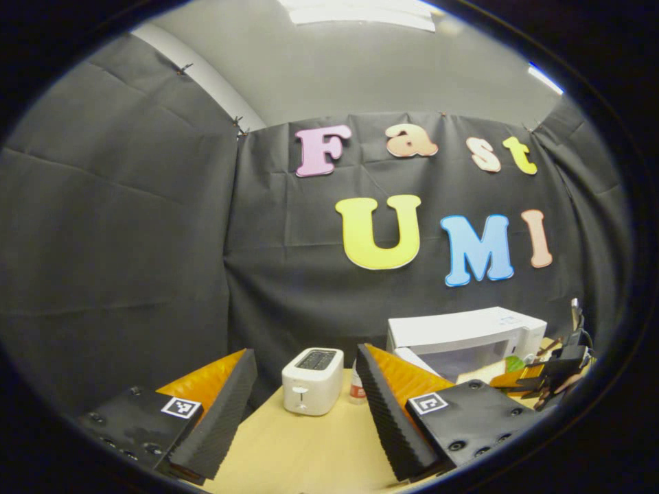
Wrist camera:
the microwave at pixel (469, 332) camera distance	44.0 centimeters
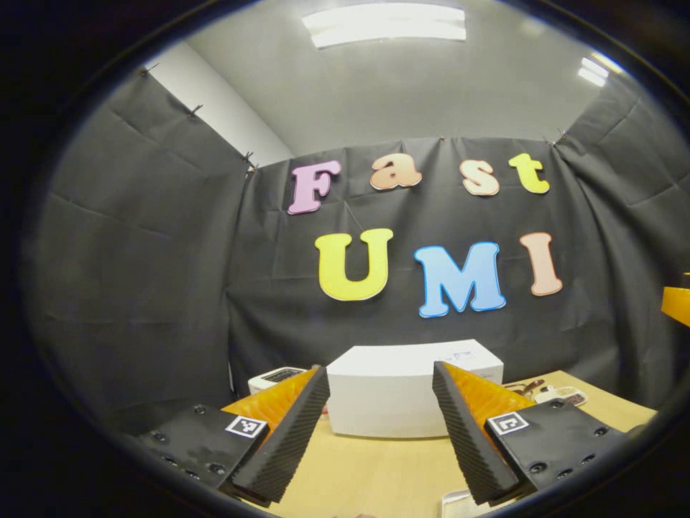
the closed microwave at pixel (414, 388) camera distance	42.3 centimeters
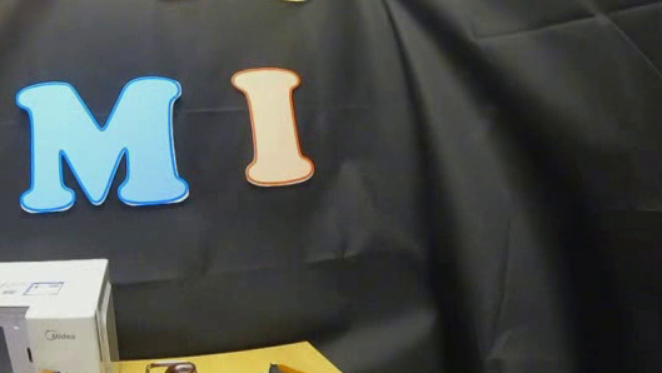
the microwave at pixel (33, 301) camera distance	34.1 centimeters
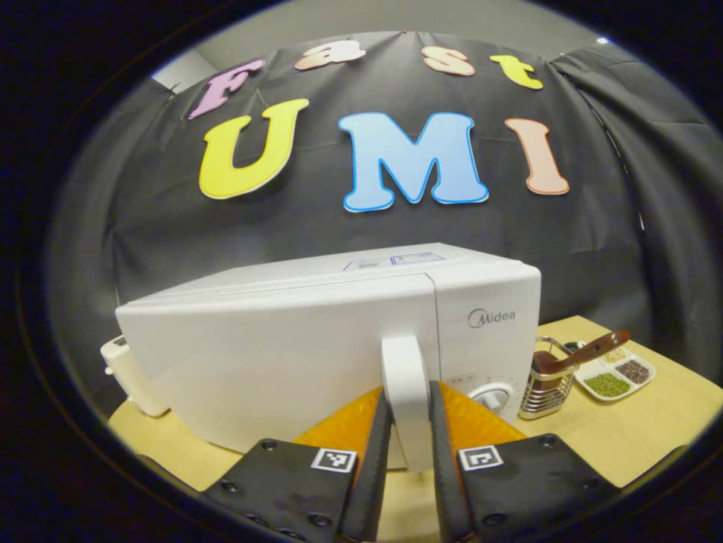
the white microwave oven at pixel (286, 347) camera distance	14.5 centimeters
